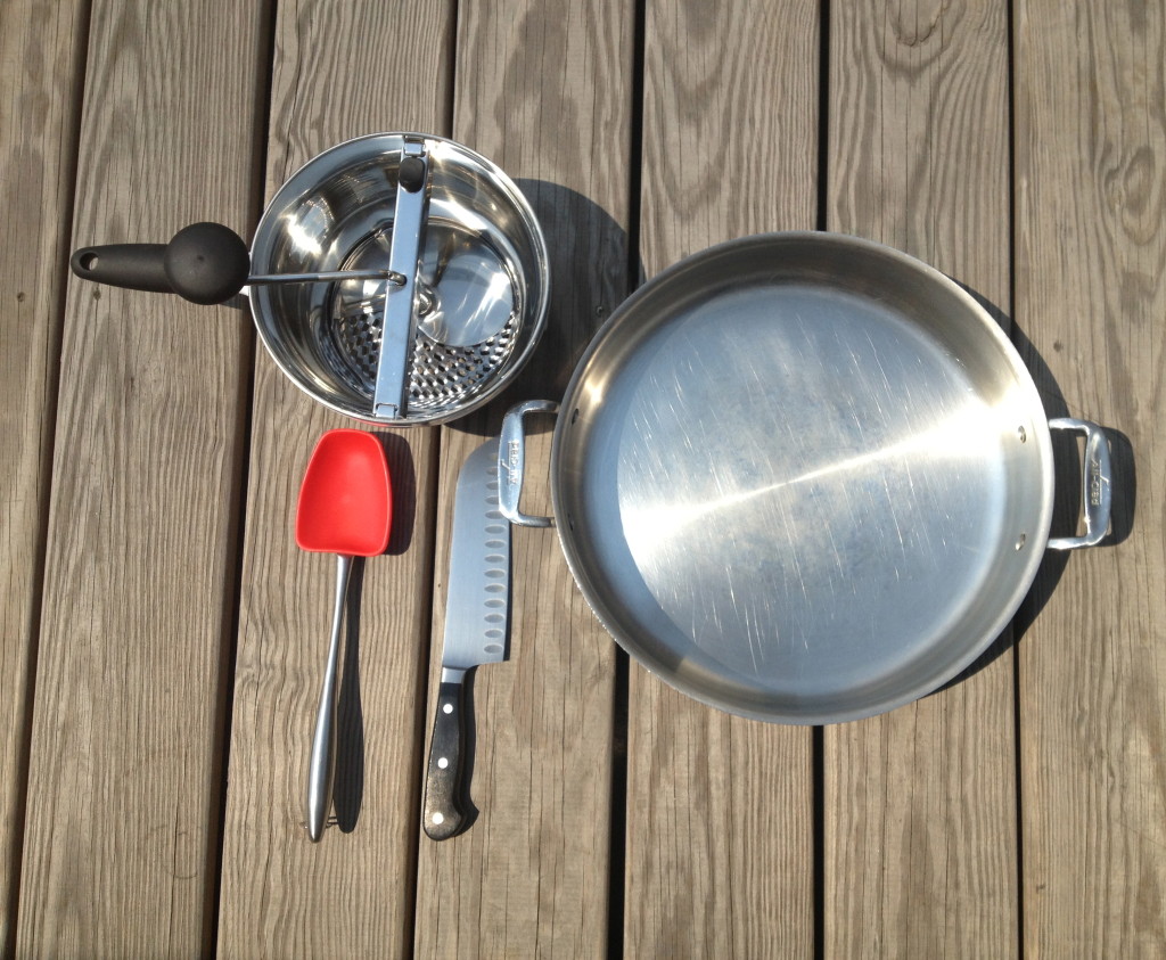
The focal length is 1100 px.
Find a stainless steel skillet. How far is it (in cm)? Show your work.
Pixel: (803, 476)
Opposite edges: (503, 452), (1106, 505)
Size in pixels = sqrt((1106 - 503)^2 + (505 - 452)^2) = 605 px
Real size: about 43.3 cm
Distance from the camera = focal length * real size / size in pixels = 1100 * 43.3 / 605 = 78.7 cm
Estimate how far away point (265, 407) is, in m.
0.828
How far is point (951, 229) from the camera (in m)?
0.822
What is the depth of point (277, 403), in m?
0.828
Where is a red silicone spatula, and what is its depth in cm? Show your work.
Pixel: (341, 532)
Opposite edges: (317, 840), (351, 431)
Size in pixels = sqrt((351 - 317)^2 + (840 - 431)^2) = 410 px
Real size: about 29.7 cm
Distance from the camera = focal length * real size / size in pixels = 1100 * 29.7 / 410 = 79.7 cm
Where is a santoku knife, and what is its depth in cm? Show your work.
Pixel: (467, 629)
Opposite edges: (438, 838), (494, 440)
Size in pixels = sqrt((494 - 438)^2 + (838 - 440)^2) = 402 px
Real size: about 29.0 cm
Distance from the camera = focal length * real size / size in pixels = 1100 * 29.0 / 402 = 79.4 cm
